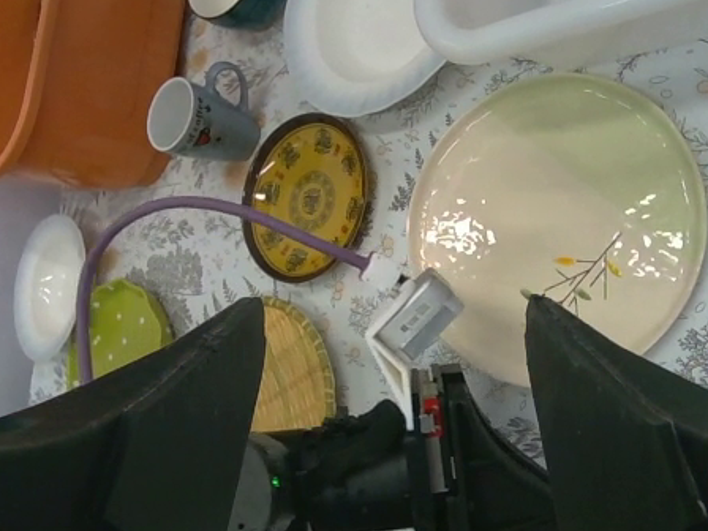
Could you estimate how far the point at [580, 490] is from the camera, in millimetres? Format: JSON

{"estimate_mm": 103}

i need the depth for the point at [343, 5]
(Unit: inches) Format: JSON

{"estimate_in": 21.2}

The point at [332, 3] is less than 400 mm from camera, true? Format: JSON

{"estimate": false}

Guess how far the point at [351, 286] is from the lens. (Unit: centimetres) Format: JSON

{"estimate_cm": 52.2}

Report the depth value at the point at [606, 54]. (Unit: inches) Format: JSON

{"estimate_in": 14.6}

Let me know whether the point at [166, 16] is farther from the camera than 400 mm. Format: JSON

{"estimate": true}

